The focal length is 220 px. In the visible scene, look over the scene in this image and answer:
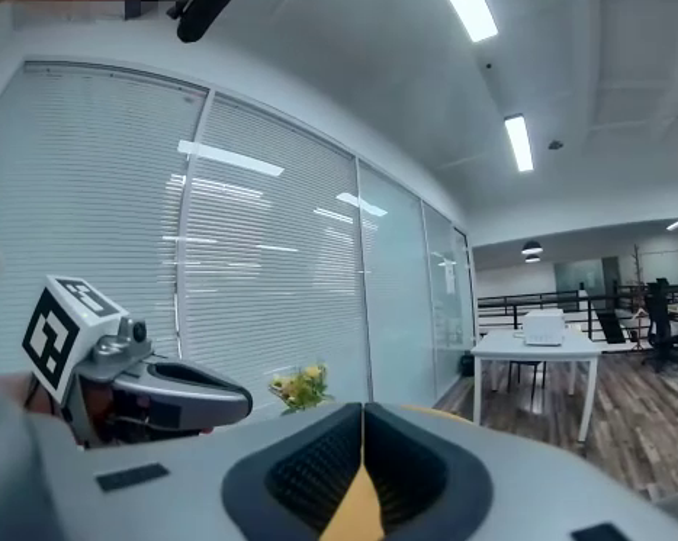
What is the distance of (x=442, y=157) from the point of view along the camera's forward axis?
325.6 cm

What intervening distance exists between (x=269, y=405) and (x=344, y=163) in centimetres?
164.0

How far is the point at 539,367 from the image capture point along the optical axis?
7.427ft

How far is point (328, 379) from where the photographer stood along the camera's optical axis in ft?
3.852

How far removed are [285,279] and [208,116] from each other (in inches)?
37.00

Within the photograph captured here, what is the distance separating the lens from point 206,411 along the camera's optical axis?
5.27 inches

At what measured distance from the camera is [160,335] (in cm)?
70.4

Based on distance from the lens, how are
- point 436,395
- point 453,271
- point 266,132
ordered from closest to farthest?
1. point 266,132
2. point 436,395
3. point 453,271

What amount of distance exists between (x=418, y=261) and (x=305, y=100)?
5.709 ft

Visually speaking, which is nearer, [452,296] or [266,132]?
[266,132]

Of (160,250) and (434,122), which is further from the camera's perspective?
(434,122)

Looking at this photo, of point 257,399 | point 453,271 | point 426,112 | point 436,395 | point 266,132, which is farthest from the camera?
point 453,271

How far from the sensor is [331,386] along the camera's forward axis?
117.7 cm

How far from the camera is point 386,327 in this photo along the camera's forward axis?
1.612 meters

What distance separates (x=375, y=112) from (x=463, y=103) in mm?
1253

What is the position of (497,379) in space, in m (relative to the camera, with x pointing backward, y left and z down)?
(-2.314, -2.155, 1.461)

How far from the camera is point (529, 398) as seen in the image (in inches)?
64.98

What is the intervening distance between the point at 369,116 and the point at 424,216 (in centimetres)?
124.0

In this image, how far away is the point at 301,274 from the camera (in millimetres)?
1179

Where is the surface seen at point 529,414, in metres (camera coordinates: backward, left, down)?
(-1.387, -1.833, 1.365)

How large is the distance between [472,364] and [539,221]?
285.7 cm

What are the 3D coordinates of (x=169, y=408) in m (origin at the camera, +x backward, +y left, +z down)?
(-0.118, 0.124, 0.094)

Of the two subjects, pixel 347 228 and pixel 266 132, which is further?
pixel 347 228
